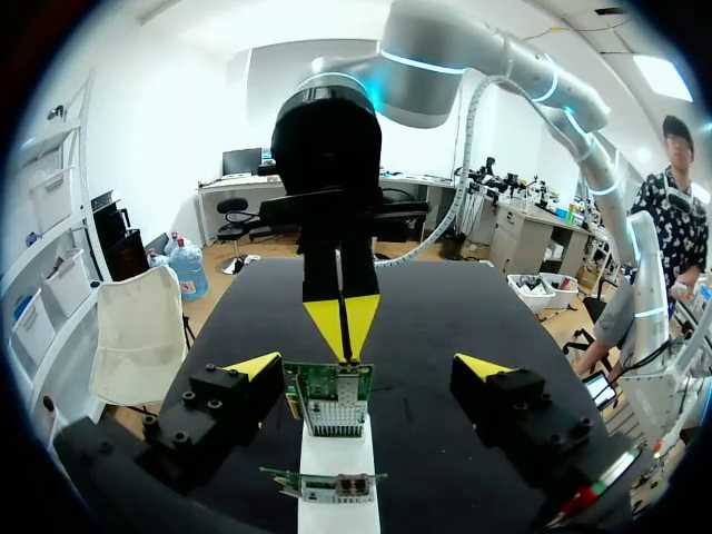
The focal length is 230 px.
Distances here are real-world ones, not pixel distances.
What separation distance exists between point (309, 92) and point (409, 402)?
33.6 cm

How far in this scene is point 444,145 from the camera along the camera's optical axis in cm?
252.0

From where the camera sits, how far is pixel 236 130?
7.620 feet

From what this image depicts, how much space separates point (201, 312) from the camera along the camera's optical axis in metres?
1.434

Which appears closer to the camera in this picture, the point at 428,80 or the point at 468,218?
the point at 428,80

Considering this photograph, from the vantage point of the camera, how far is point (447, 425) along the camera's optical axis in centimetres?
23.8

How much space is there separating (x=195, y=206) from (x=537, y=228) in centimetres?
342.0

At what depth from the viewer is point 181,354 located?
0.695 m

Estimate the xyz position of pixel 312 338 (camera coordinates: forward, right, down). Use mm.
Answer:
(363, -88, 109)

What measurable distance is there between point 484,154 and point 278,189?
8.681 ft

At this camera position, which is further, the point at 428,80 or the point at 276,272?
the point at 276,272

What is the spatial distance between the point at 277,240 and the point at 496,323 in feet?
8.519

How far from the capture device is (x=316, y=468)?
181 mm

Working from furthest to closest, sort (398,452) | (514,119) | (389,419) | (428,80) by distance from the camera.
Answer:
(514,119) → (389,419) → (398,452) → (428,80)

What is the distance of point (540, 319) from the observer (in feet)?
4.985

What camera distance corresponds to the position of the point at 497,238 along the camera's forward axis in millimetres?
1832

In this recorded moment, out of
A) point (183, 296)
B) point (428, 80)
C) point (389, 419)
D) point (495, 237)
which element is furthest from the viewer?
point (495, 237)

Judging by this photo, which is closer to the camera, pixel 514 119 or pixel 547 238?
pixel 547 238

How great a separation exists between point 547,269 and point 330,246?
8.095 feet

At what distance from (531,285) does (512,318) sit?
159.3 cm

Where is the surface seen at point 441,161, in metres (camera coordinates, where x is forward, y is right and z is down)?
(2.614, 0.941, -1.389)

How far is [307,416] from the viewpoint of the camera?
0.573 feet

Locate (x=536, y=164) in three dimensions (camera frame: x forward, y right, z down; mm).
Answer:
(2324, 2336, -1481)
